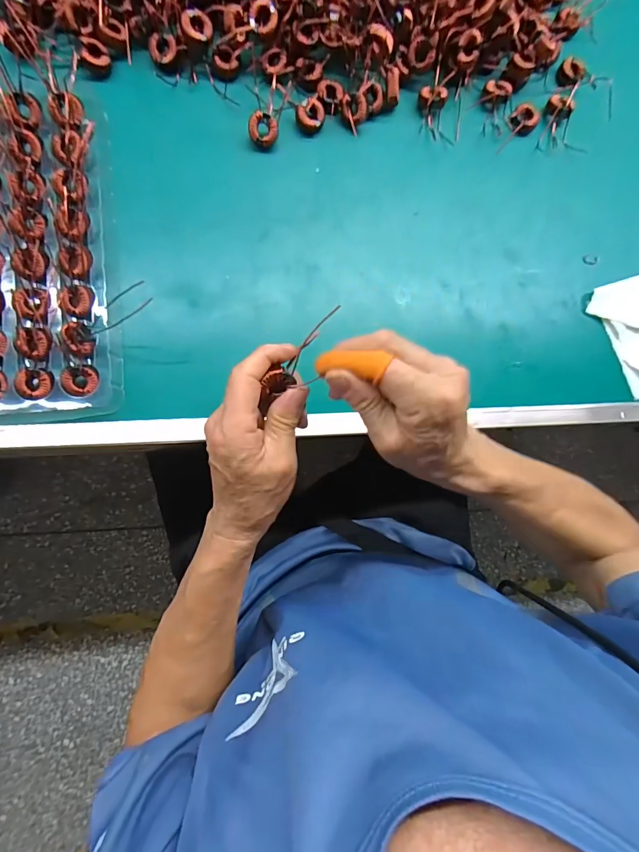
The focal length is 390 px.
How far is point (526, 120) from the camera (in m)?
0.405
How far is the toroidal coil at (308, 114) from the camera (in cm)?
37.6
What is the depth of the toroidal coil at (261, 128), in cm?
36.8
